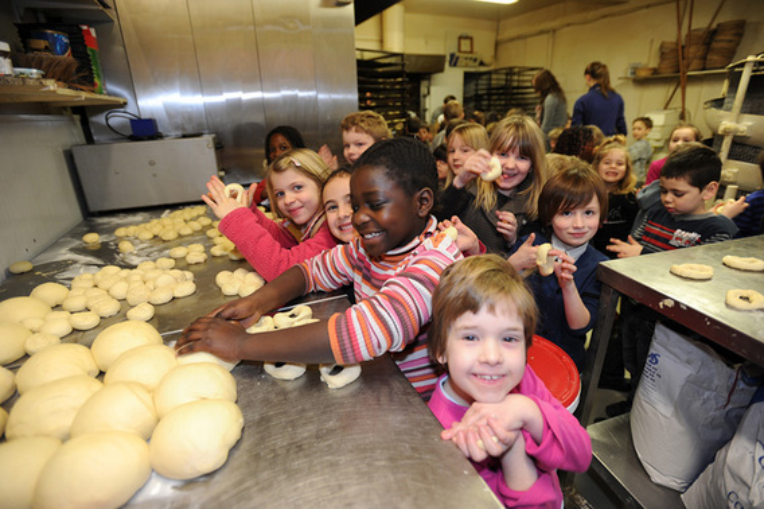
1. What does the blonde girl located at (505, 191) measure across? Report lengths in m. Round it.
0.3 m.
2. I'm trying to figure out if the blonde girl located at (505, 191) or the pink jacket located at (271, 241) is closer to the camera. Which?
The pink jacket.
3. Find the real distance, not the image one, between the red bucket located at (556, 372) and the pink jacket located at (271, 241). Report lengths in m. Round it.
0.8 m.
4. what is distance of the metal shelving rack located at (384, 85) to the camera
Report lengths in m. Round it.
3.9 m.
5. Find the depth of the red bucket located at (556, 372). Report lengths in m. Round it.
1.0 m.
